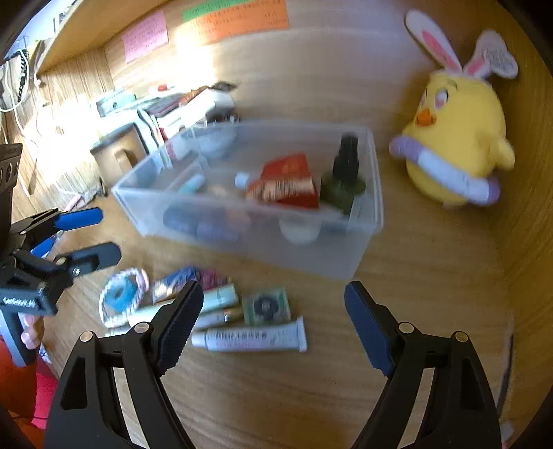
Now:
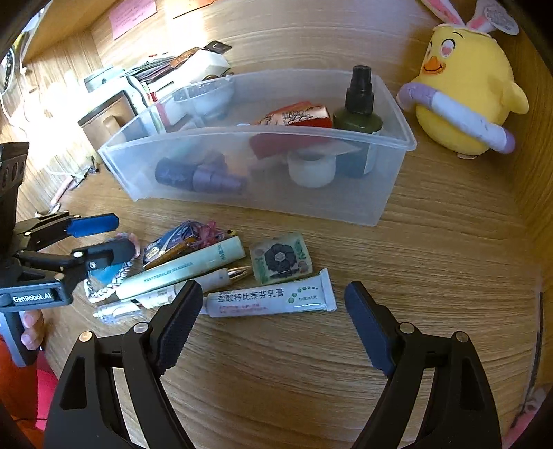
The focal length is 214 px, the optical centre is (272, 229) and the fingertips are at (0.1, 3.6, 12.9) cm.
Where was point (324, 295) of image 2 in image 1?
[298, 338]
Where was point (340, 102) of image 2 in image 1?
[330, 164]
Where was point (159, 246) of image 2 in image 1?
[166, 284]
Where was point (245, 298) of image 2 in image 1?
[237, 336]
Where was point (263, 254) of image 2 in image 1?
[252, 303]
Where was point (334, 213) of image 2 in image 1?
[316, 268]
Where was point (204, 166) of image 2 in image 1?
[207, 219]
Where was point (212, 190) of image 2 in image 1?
[213, 240]
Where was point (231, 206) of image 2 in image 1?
[228, 254]
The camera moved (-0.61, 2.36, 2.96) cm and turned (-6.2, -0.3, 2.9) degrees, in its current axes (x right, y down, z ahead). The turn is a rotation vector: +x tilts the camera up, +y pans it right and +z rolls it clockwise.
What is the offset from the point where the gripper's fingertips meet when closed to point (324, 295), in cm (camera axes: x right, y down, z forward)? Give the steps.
In image 1: (298, 338)
Lens distortion: large, but it has little effect on this depth
With the camera's turn undone = (298, 338) rotated by (6.2, 0.3, -2.9) degrees = (303, 309)
Parallax in x = 303 − 324 = -21 px
Pixels from centre = 303 − 272 = 31 px
Depth = (focal length × move right − pixels from centre × move ahead) ÷ parallax = (214 × (-0.61) − 31 × 2.96) ÷ (-21) = (-130.54 − 91.76) ÷ (-21) = -222.3 ÷ (-21) = 10.6 cm
Right of the camera ≈ 2.7 cm
Down from the camera ≈ 3.5 cm
From the fingertips = (right, down, depth) − fingertips = (2.7, 3.5, 10.6) − (0.1, 3.6, 12.9) = (2.6, -0.1, -2.3) cm
Between the fingers? maybe
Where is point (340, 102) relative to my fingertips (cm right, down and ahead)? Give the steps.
In image 1: (330, 164)
Lens distortion: too large to triangulate
Depth ≈ 20.5 cm
Right of the camera ≈ 7.8 cm
Down from the camera ≈ -14.5 cm
From the fingertips = (right, down, depth) − fingertips = (7.8, -14.5, 20.5) − (0.1, 3.6, 12.9) = (7.7, -18.1, 7.6) cm
Between the fingers? no
